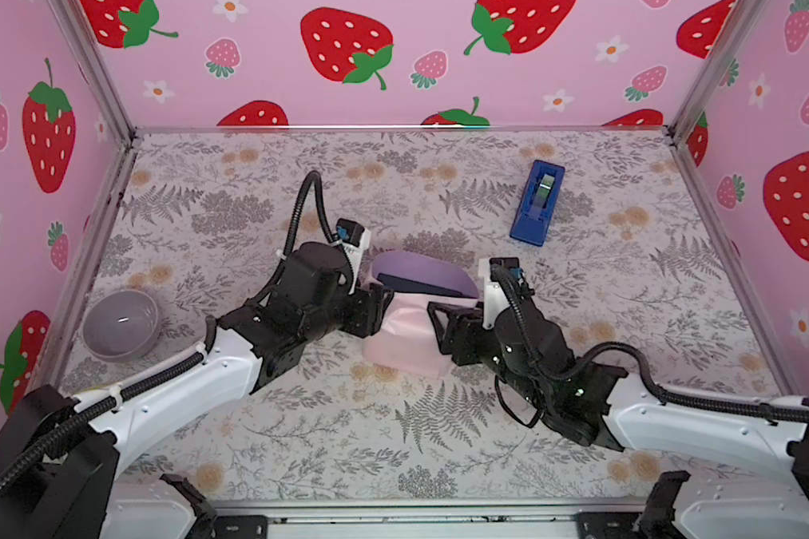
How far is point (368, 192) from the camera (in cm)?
114.0
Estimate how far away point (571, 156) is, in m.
1.202
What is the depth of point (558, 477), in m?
0.812
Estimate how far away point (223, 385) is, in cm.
56.3
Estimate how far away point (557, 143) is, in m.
1.227
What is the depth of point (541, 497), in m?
0.796
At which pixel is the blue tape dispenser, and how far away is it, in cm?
(537, 204), 104.5 cm
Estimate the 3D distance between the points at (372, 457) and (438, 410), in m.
0.118
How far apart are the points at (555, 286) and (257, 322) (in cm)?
57.7
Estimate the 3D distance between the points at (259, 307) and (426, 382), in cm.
34.6
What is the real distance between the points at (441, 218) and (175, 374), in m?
0.666
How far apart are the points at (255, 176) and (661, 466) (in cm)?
83.8
